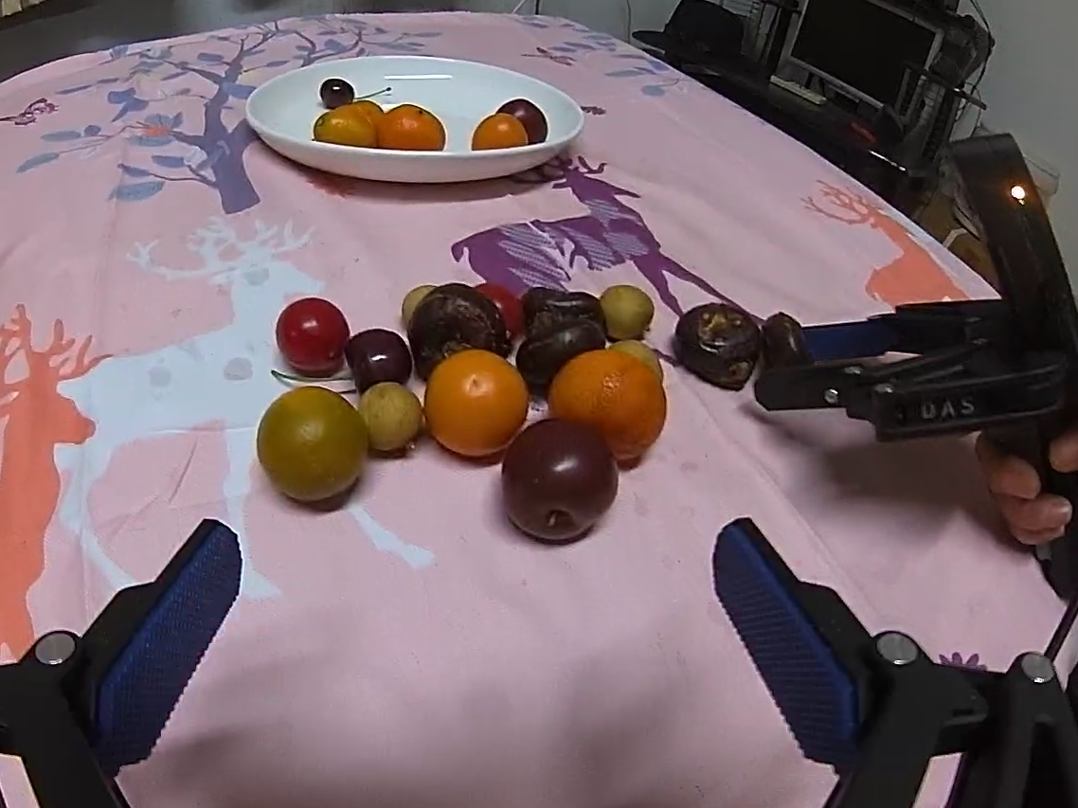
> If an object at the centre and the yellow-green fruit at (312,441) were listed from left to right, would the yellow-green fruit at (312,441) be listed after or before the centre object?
before
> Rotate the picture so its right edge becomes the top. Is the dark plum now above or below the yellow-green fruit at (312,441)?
above
